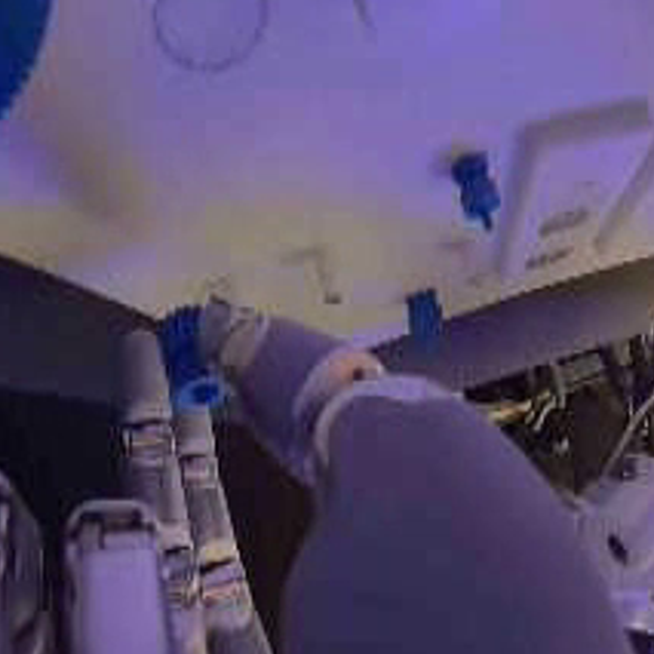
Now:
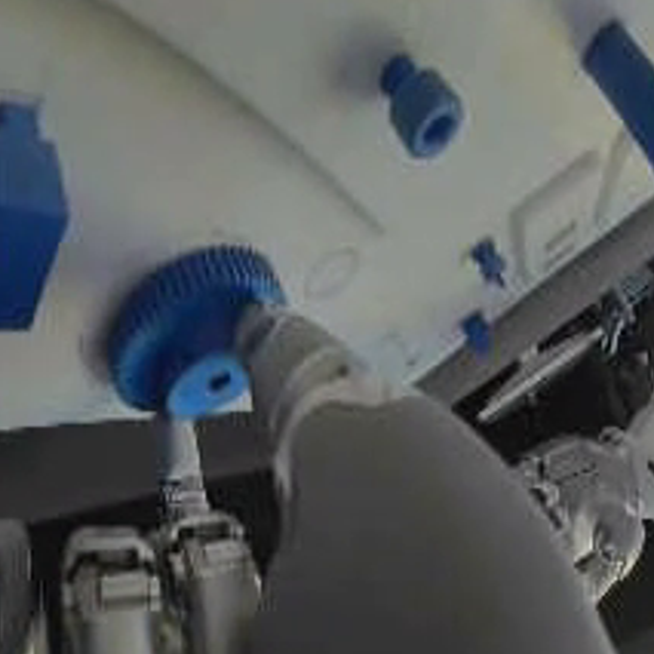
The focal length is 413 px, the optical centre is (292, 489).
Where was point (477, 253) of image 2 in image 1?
[462, 169]
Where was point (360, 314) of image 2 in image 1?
[273, 171]
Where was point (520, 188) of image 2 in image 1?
[552, 88]
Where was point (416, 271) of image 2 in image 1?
[373, 137]
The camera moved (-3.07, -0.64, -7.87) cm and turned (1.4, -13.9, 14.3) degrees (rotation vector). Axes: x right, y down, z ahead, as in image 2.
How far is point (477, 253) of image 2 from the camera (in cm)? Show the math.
Same point in image 1: (462, 169)
Lens distortion: too large to triangulate
Depth ≈ 18.8 cm
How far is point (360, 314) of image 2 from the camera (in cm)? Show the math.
Same point in image 1: (273, 171)
Lens distortion: too large to triangulate
Depth ≈ 19.4 cm
